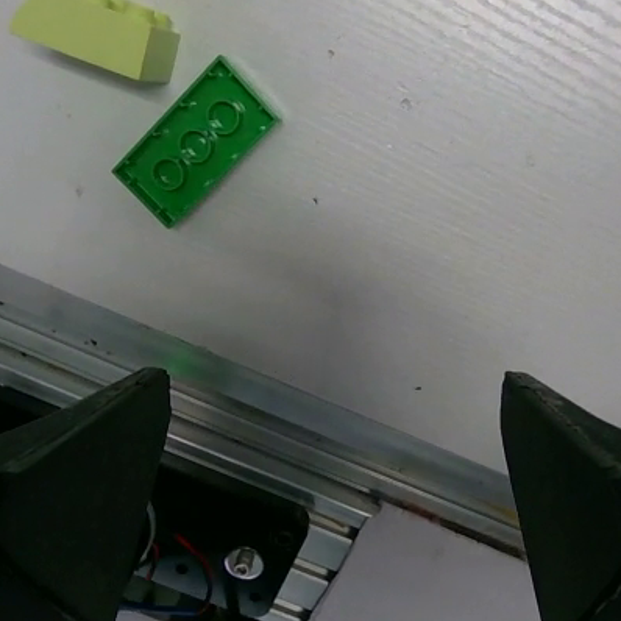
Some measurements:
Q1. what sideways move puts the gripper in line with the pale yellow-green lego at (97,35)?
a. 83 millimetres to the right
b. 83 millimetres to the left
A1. b

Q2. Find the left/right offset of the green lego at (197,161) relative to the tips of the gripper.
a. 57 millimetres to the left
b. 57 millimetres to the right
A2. a

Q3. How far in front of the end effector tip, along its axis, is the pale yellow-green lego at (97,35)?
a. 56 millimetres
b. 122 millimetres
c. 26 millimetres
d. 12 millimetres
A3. b

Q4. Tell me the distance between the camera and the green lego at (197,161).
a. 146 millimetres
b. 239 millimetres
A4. b

